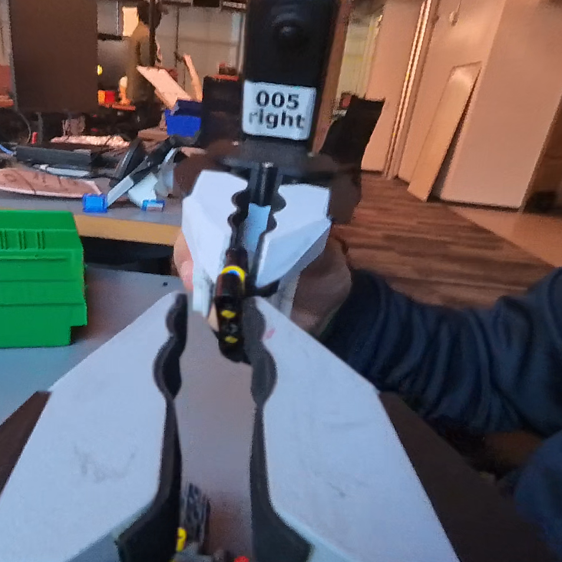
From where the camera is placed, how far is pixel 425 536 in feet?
0.220

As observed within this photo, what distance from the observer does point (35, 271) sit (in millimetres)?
431

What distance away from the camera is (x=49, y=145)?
1239 mm

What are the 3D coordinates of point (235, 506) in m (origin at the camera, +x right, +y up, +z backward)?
(-0.032, -0.156, -0.308)

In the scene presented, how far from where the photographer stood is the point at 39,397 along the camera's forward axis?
86 millimetres

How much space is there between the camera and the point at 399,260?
355.7 cm

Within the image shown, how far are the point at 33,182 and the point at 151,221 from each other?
23.3 centimetres

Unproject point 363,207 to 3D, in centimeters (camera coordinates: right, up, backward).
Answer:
(80.3, 71.0, -524.7)

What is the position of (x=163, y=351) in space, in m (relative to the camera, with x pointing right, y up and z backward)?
(-0.027, -0.016, -0.102)

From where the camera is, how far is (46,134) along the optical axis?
4.597ft

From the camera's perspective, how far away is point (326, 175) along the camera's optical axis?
26.4 cm

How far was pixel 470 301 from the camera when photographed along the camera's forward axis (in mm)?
2920

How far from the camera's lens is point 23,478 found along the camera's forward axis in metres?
0.068
